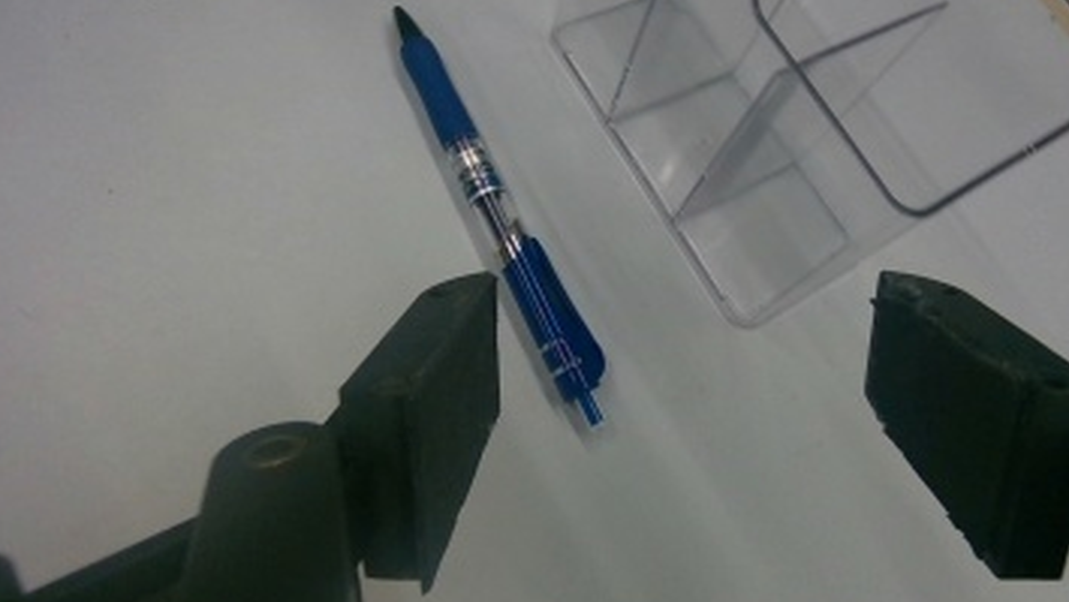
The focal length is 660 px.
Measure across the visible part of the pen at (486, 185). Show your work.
Physical size ~ 14.5 cm
Edge pixels: (398, 9), (601, 415)
Size in pixels = sqrt((601 - 398)**2 + (415 - 9)**2) = 454 px
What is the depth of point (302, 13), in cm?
21.2
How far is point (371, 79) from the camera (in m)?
0.21
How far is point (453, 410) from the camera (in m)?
0.08
